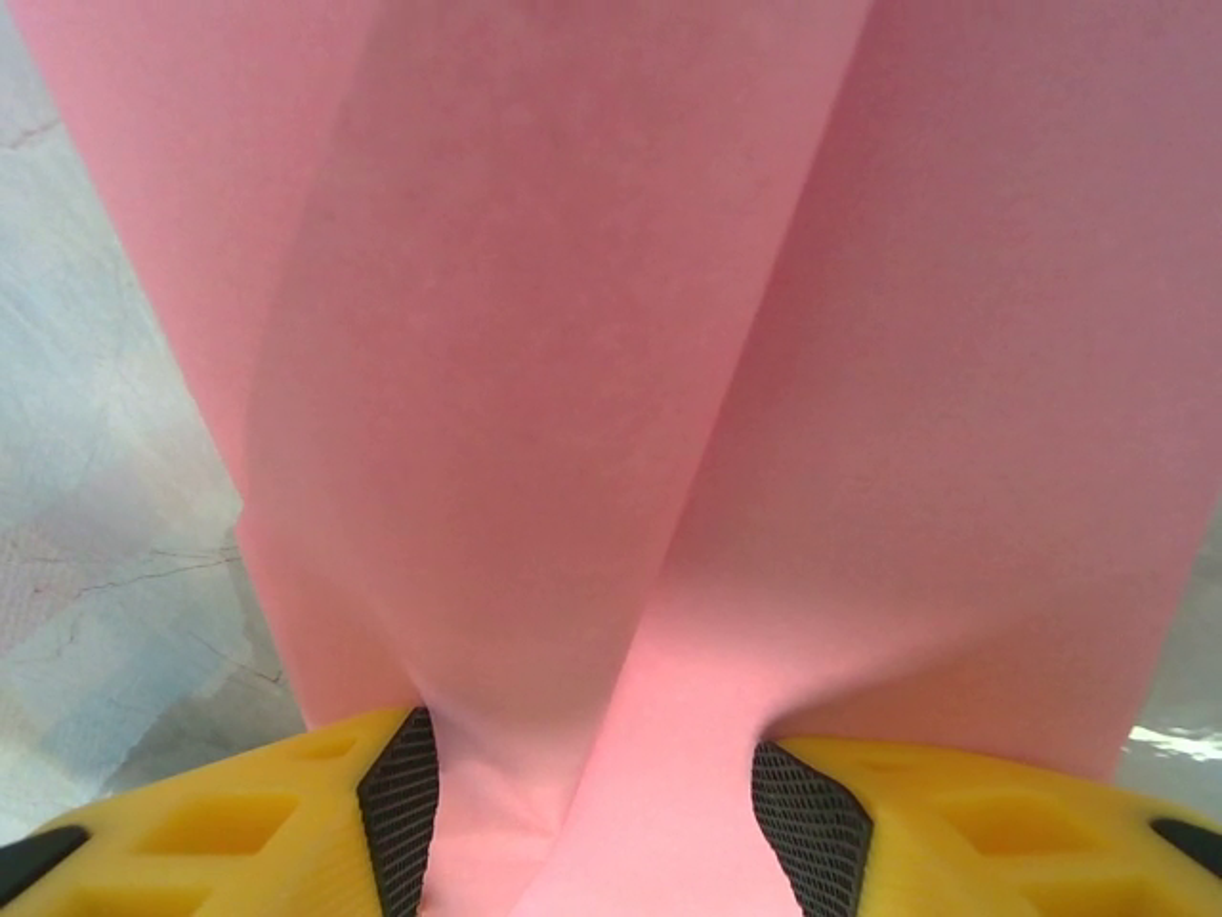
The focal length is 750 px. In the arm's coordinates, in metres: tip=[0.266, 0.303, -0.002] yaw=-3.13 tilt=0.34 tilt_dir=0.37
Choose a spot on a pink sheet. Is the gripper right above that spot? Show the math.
Pink sheet: pixel (669, 411)
Spot straight below the gripper: (614, 744)
Offset right in the picture ≈ 0.007 m
Offset up in the picture ≈ 0.051 m
Picture right, in the arm's axes = (cos(yaw), sin(yaw)) = (cos(-3.13), sin(-3.13)) = (-1.000, -0.012)
Picture up, in the arm's axes = (-sin(yaw), cos(yaw)) = (0.012, -1.000)
Move = offset right × picture right + offset up × picture up = 0.007 × (-1.000, -0.012) + 0.051 × (0.012, -1.000) = (-0.006, -0.051) m
Goal = tip + move = (0.266, 0.303) + (-0.006, -0.051) = (0.260, 0.252) m
Distance to move = √((-0.006)² + (-0.051)²) = 0.051 m
Lined up (within 0.02 m)? 0.051 ≥ 0.02, so no
